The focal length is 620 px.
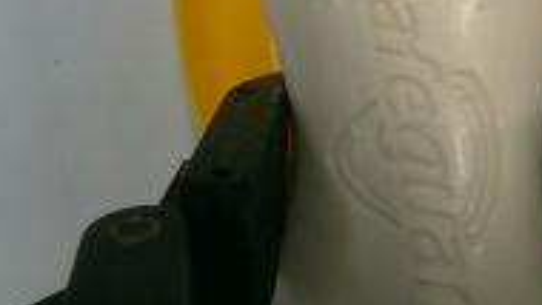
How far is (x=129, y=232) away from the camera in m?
0.070

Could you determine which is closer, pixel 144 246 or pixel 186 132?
pixel 144 246

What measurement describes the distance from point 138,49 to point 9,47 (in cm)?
3.8

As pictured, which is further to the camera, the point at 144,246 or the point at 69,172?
the point at 69,172

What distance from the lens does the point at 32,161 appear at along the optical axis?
19.1 centimetres

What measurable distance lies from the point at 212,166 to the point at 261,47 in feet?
0.251

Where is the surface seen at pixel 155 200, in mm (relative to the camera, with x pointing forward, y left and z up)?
(188, 32, -13)

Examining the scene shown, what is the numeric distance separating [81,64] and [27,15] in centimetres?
2.3

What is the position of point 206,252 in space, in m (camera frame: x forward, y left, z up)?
(0.074, 0.007, -0.011)

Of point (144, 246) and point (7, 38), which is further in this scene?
point (7, 38)

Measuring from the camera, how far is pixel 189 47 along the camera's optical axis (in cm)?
14.3

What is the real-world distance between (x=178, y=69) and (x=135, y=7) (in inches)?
0.94

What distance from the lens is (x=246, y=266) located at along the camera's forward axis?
7.4cm

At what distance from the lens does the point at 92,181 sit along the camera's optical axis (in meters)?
0.190

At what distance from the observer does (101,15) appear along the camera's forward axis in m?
0.194

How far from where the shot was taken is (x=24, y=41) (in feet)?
0.639

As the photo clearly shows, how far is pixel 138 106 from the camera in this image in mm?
190

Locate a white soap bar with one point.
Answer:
[429,155]
